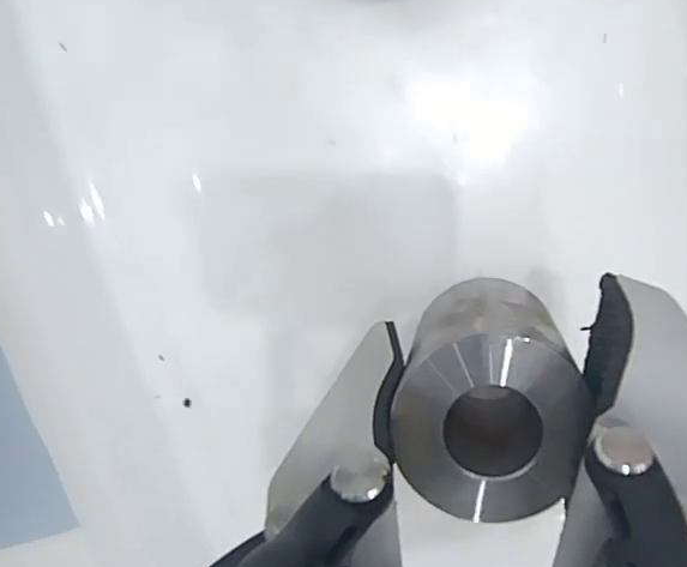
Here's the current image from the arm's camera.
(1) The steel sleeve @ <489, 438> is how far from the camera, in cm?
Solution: That's 9.9 cm.
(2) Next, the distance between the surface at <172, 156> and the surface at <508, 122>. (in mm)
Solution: Straight line: 84 mm.
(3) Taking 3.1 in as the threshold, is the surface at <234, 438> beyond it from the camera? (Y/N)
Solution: Y
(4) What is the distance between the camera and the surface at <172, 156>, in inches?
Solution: Depth: 6.2 in.
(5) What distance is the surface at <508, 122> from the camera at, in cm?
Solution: 14.0 cm or so.
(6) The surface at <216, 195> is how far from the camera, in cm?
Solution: Estimated at 15.7 cm.
